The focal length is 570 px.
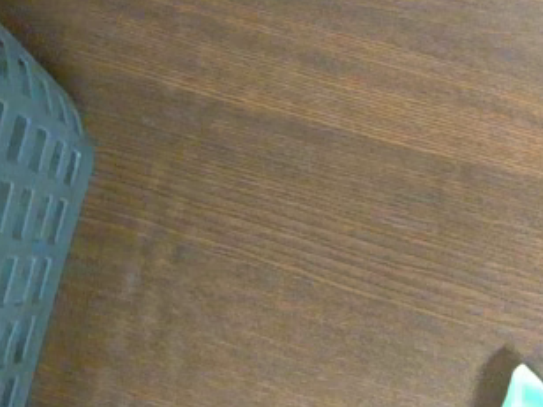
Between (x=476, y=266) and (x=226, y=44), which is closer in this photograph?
(x=476, y=266)

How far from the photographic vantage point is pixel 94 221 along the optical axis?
40.9 cm

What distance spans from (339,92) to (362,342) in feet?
0.562

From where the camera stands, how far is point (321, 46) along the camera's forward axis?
406mm

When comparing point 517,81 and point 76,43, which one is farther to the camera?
point 76,43

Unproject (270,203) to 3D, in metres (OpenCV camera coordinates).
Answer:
(0.000, 0.001, 0.394)

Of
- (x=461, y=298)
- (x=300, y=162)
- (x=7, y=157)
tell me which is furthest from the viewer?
(x=300, y=162)

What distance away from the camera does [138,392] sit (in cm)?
38.6

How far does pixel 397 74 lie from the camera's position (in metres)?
0.395

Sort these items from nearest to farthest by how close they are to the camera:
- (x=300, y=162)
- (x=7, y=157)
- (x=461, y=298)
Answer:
(x=7, y=157) < (x=461, y=298) < (x=300, y=162)

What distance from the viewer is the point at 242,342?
382 millimetres

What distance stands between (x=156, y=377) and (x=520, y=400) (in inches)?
9.32

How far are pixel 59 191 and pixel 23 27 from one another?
0.490ft

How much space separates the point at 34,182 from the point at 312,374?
0.206 meters

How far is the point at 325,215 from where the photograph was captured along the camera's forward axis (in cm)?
38.7

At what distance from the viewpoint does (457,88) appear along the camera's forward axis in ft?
1.272

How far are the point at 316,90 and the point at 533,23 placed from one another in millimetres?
156

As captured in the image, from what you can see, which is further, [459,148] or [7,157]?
[459,148]

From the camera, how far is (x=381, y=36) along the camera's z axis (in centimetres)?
40.1

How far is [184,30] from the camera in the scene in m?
0.422

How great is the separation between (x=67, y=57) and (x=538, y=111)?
333 millimetres

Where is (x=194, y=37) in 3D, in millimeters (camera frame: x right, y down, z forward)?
(-53, -117, 420)

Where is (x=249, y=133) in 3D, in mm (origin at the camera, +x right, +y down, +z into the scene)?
(-14, -48, 403)
